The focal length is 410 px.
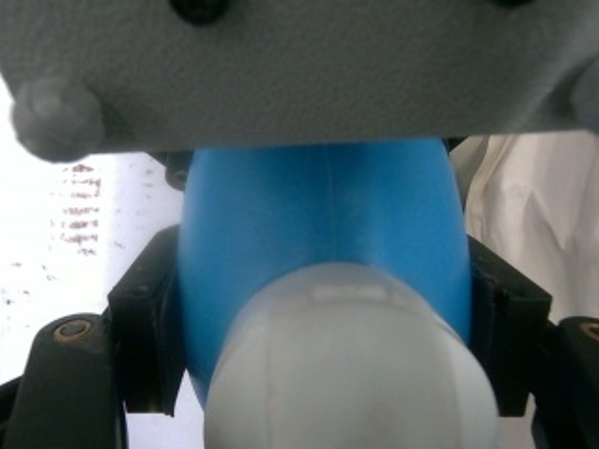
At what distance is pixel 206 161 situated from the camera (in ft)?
0.273

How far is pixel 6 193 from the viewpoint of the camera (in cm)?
30.6

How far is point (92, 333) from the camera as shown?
6.7 centimetres

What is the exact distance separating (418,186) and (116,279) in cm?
29.4

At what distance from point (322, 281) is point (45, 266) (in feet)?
1.063

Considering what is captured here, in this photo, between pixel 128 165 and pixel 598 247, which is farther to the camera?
pixel 598 247

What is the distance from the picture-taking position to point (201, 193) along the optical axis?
0.082 metres

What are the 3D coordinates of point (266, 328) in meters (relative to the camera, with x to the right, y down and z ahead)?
(-0.005, 0.015, 0.057)

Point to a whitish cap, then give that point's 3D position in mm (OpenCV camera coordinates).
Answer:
(350, 365), at (6, 18, 53)

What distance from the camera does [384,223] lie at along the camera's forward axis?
0.075 metres

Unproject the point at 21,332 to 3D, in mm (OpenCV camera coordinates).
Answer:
(-227, 88, 313)

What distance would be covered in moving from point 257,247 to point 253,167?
0.015m

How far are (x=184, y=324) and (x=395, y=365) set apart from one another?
0.044 meters

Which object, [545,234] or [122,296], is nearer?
[122,296]

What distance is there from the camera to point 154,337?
0.071m

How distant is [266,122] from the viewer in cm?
6.1

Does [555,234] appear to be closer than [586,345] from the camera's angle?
No

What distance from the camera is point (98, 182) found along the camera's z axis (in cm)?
31.0
